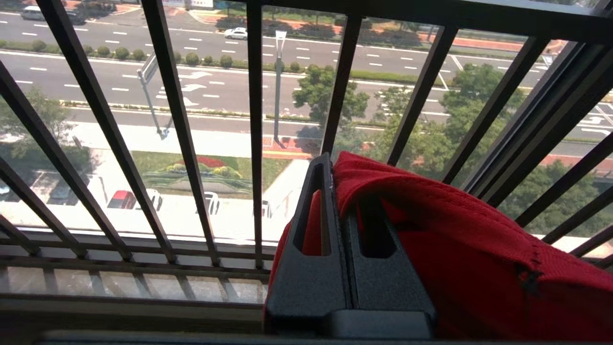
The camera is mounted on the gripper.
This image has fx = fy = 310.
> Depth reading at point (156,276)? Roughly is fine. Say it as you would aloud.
Ninety-six centimetres.
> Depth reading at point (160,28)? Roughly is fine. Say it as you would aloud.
Forty-eight centimetres.
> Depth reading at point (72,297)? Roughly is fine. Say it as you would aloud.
Ninety centimetres.
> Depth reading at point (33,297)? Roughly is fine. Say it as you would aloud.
Eighty-nine centimetres.
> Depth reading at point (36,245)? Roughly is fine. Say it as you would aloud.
Ninety centimetres.
